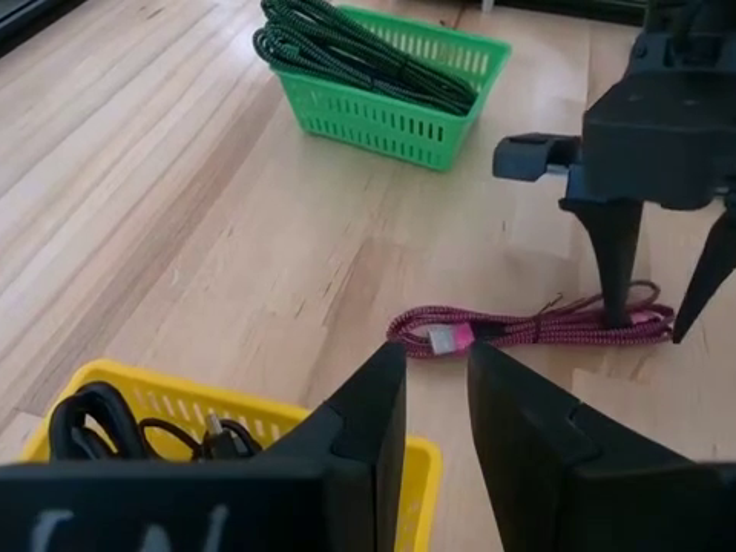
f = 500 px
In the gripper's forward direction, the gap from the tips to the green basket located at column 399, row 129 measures twenty-seven centimetres.
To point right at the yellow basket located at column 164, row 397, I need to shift eleven centimetres left and six centimetres down.
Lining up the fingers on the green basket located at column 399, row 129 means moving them one centimetre left and four centimetres up.
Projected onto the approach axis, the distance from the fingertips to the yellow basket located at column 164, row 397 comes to eight centimetres.
